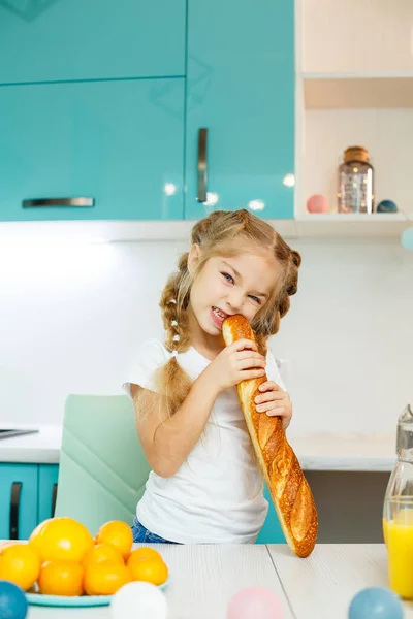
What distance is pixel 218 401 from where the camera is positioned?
139 cm

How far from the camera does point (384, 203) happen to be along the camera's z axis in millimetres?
2092

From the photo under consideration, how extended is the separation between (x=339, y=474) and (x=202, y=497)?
106 centimetres

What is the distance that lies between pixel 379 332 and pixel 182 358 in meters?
1.07

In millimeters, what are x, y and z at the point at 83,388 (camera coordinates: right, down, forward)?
(-412, 264, 2396)

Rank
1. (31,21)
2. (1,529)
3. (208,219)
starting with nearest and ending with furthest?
(208,219), (1,529), (31,21)

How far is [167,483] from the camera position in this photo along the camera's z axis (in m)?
1.32

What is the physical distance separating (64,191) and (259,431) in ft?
4.22

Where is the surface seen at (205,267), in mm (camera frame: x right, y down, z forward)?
(-1, -82, 1398)

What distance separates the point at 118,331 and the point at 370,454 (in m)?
0.95

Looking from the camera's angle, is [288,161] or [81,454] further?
[288,161]

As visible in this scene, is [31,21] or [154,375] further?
[31,21]

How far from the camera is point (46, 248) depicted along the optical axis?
2436 mm

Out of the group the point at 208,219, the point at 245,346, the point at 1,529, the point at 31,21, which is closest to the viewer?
the point at 245,346

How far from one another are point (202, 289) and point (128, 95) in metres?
1.00

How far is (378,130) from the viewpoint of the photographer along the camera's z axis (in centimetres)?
233

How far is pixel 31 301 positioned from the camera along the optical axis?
2438 mm

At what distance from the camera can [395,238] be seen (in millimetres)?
2305

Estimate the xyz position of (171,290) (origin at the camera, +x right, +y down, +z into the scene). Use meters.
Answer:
(-0.07, -0.04, 1.52)

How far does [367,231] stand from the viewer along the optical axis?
2244mm

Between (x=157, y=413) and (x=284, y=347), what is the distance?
1128 millimetres

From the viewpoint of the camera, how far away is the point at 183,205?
2094mm

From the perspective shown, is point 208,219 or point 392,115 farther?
point 392,115
